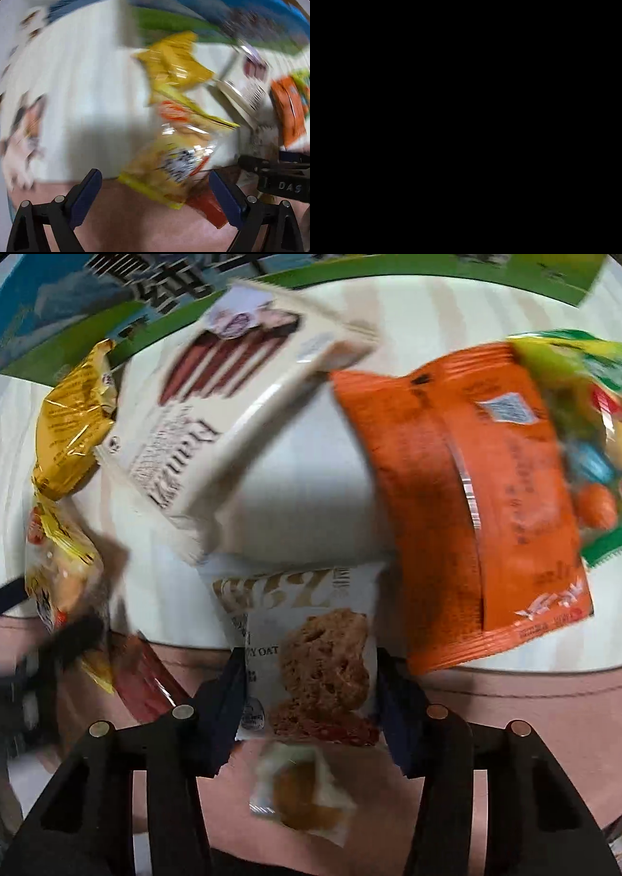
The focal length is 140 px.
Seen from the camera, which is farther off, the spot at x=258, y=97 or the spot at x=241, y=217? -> the spot at x=258, y=97
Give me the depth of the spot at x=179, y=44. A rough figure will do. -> 173 mm
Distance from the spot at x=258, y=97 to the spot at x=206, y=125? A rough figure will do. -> 101 mm
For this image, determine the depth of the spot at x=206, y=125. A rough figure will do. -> 165 mm
